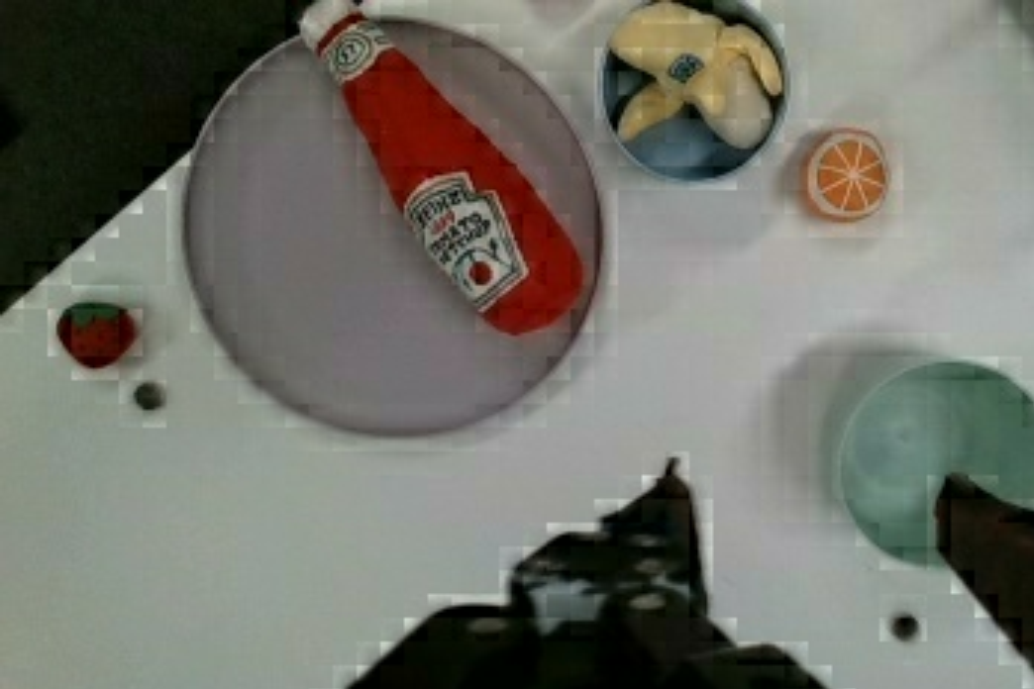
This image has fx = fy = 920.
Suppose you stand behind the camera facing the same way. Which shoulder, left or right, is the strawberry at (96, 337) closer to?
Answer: Left.
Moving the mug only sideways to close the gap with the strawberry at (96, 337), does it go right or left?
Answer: Left.
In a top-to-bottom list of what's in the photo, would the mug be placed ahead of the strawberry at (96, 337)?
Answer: No.
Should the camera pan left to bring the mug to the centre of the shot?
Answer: No.
